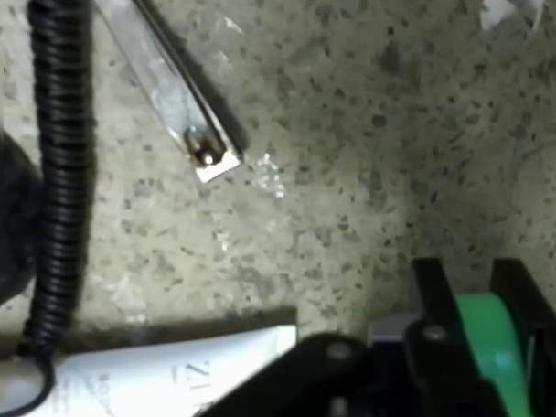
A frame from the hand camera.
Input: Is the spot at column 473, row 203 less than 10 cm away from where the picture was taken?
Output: No
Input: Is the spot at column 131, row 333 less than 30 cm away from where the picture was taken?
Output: Yes
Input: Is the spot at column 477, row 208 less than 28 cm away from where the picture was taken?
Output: Yes
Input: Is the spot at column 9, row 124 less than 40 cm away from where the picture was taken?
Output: Yes
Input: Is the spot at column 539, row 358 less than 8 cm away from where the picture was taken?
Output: No
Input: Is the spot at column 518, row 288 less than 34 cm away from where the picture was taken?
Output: Yes
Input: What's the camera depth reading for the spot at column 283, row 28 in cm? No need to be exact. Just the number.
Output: 17
